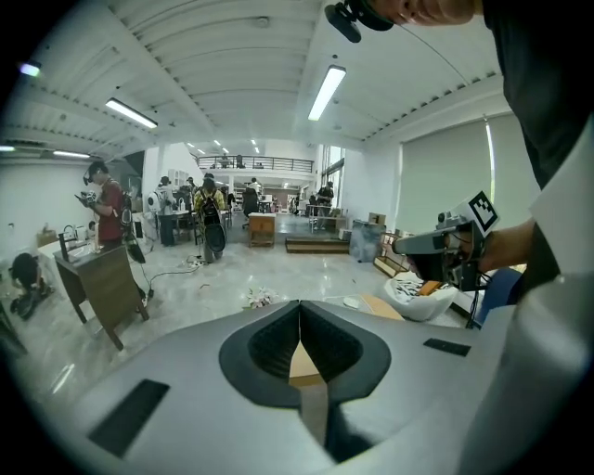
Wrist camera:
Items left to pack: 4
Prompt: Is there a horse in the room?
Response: No, there is no horse in view.

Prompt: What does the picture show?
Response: A fisheye view past dark gripper jaws shows a large, bright indoor workspace with a shiny floor, desks, several people in the background, and someone close by on the right with a handheld device bearing a black-and-white marker.

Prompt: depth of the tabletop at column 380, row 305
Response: 2.6 ft

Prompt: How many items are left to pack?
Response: There are 4 items left to pack.

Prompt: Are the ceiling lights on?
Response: Yes, the ceiling lights are lit.

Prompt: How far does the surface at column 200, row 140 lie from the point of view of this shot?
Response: 9.5 ft

